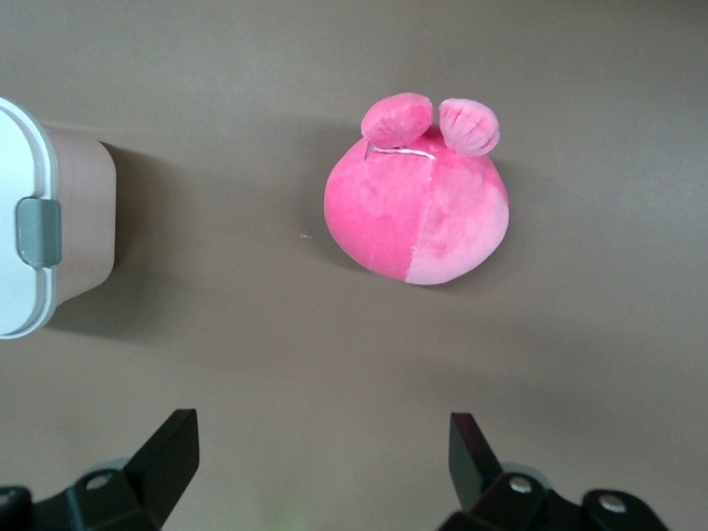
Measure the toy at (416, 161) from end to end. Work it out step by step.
Physical size ≈ 18.0 cm
Endpoints: (416, 94), (416, 283)
Size in pixels = 283 - 94 = 189 px
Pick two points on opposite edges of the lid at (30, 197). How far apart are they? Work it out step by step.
Physical size ≈ 20.9 cm
Endpoints: (30, 115), (30, 332)
Size in pixels = 332 - 115 = 217 px
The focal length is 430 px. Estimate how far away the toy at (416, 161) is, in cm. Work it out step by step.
Depth = focal length · physical size / size in pixels = 430 · 18.0 / 189 = 41.0 cm
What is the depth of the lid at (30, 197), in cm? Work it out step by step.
Depth = focal length · physical size / size in pixels = 430 · 20.9 / 217 = 41.4 cm
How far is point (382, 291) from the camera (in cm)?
53.8
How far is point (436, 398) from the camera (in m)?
0.558
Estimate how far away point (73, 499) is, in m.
0.099
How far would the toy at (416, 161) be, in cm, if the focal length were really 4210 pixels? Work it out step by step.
Depth = focal length · physical size / size in pixels = 4210 · 18.0 / 189 = 401.0 cm
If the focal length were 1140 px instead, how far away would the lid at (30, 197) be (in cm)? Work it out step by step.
Depth = focal length · physical size / size in pixels = 1140 · 20.9 / 217 = 109.8 cm
